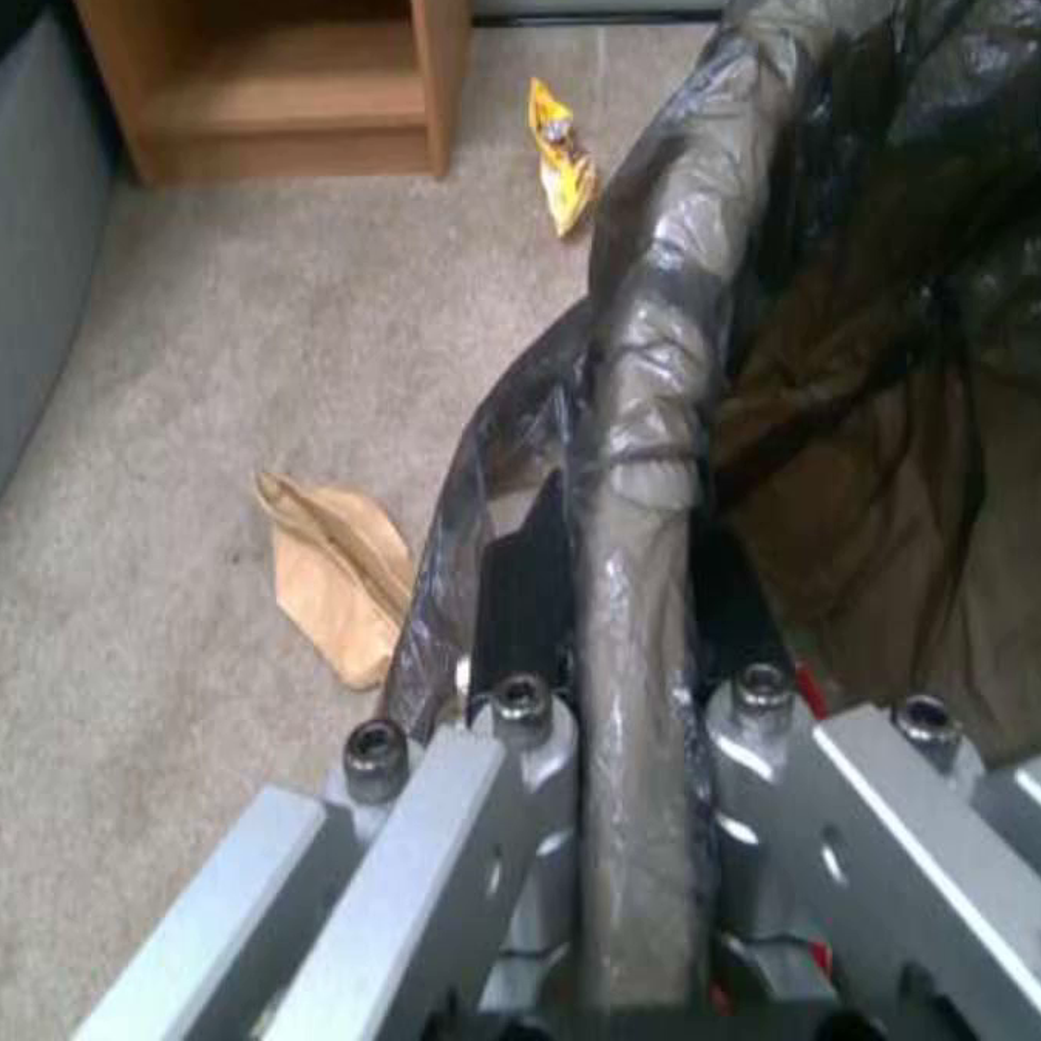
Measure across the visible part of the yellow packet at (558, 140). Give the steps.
Actual size ≈ 16.4 cm
Endpoints: (544, 84), (579, 217)
Size in the image = √((579 − 544)² + (217 − 84)²) = 138 px
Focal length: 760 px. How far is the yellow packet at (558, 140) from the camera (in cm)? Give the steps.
Depth = focal length × actual size ÷ size in the image = 760 × 16.4 ÷ 138 = 90.3 cm
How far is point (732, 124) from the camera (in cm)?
13.6
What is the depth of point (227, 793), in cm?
55.4
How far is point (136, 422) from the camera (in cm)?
74.0
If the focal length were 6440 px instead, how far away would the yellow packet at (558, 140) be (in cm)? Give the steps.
Depth = focal length × actual size ÷ size in the image = 6440 × 16.4 ÷ 138 = 765.3 cm
